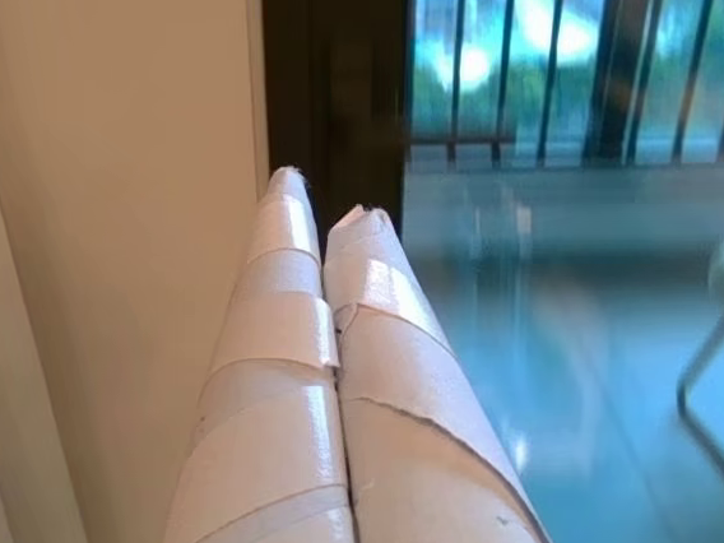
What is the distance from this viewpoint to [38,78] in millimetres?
532

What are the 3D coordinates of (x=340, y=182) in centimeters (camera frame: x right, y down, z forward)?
(-1.9, -7.0, 67.3)

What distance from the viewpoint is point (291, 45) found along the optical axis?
0.617 m

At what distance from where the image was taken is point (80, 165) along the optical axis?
22.18 inches

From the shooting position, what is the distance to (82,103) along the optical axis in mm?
543

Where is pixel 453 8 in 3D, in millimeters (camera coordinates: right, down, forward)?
(69, -206, 671)

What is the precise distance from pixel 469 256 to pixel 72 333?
1.194 ft

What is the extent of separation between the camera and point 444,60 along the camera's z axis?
68.9cm

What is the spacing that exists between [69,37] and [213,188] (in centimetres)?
14.0

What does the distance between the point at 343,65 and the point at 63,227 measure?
0.243 m

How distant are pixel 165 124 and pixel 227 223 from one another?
8.6 cm

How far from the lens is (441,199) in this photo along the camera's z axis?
2.444 feet

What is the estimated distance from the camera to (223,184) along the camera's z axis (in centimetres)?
58.3

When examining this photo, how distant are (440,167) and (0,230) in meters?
0.371

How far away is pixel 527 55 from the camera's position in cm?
70.3

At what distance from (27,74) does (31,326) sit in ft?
0.661

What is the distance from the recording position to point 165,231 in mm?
595

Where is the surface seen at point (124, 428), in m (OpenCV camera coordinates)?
(-0.202, 0.135, 0.676)
